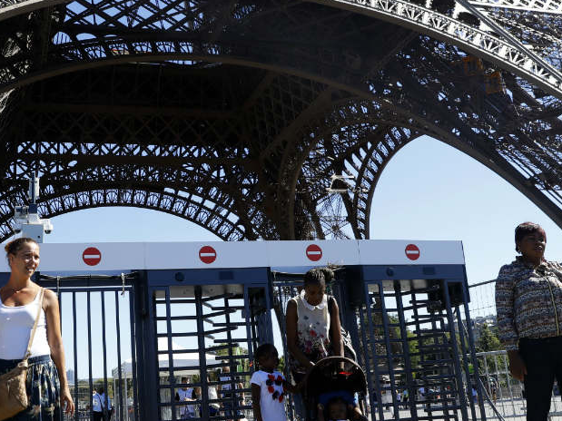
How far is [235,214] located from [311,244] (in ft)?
93.6

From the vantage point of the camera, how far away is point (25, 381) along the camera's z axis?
10.9 ft

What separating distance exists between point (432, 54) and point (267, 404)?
17417 mm

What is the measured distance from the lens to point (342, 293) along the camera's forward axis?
8.57 meters

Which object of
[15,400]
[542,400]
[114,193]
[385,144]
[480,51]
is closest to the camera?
[15,400]

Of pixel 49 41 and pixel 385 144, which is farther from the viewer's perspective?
pixel 385 144

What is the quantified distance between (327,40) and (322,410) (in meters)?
18.6

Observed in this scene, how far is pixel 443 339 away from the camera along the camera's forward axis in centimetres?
878

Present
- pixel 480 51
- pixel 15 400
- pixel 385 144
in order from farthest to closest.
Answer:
1. pixel 385 144
2. pixel 480 51
3. pixel 15 400

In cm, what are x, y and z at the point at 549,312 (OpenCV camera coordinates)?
(175, 68, 471)

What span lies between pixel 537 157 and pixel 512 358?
659 inches

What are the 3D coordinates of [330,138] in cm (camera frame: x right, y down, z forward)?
(216, -319, 3107)

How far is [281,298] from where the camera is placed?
9.80m

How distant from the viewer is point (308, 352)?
5.26 m

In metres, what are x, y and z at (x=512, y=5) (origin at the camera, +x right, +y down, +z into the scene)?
(6.53, -5.82, 20.65)

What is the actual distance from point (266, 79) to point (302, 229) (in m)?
8.13

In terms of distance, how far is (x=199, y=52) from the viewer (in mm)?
21433

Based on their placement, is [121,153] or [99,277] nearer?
[99,277]

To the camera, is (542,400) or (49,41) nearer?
(542,400)

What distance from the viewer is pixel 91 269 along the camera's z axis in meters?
7.15

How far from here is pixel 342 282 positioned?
8633mm

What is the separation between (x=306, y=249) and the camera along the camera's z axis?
8.06 meters

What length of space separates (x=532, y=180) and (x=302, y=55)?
781 cm
